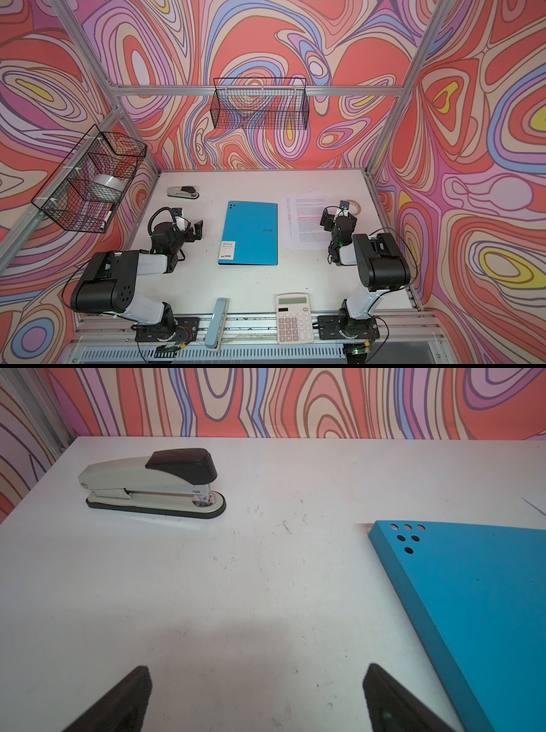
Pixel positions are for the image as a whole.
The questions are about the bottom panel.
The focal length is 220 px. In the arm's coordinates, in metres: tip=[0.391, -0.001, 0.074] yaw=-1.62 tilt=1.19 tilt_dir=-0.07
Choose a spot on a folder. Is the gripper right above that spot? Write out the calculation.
Folder: at (476, 601)
Where the gripper would land: (246, 708)
Gap right in the picture ~ 0.182 m
Gap up in the picture ~ 0.064 m
Picture right, in the arm's axes = (cos(yaw), sin(yaw)) = (cos(-1.62), sin(-1.62)) = (-0.049, -0.999)
Picture up, in the arm's axes = (-sin(yaw), cos(yaw)) = (0.999, -0.049)
Move = gap right * picture right + gap up * picture up = 0.182 * (-0.049, -0.999) + 0.064 * (0.999, -0.049) = (0.055, -0.185) m
Goal = tip + move = (0.391, -0.001) + (0.055, -0.185) = (0.446, -0.186) m
Length of the move = sqrt(0.055**2 + (-0.185)**2) = 0.193 m
Lined up (within 0.02 m)? 0.193 >= 0.02, so no
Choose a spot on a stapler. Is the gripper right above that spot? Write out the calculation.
Stapler: at (149, 481)
Where the gripper would land: (246, 708)
Gap right in the picture ~ -0.104 m
Gap up in the picture ~ 0.179 m
Picture right, in the arm's axes = (cos(yaw), sin(yaw)) = (cos(-1.62), sin(-1.62)) = (-0.049, -0.999)
Picture up, in the arm's axes = (-sin(yaw), cos(yaw)) = (0.999, -0.049)
Move = gap right * picture right + gap up * picture up = -0.104 * (-0.049, -0.999) + 0.179 * (0.999, -0.049) = (0.184, 0.095) m
Goal = tip + move = (0.391, -0.001) + (0.184, 0.095) = (0.575, 0.094) m
Length of the move = sqrt(0.184**2 + 0.095**2) = 0.207 m
Lined up (within 0.02 m)? 0.207 >= 0.02, so no
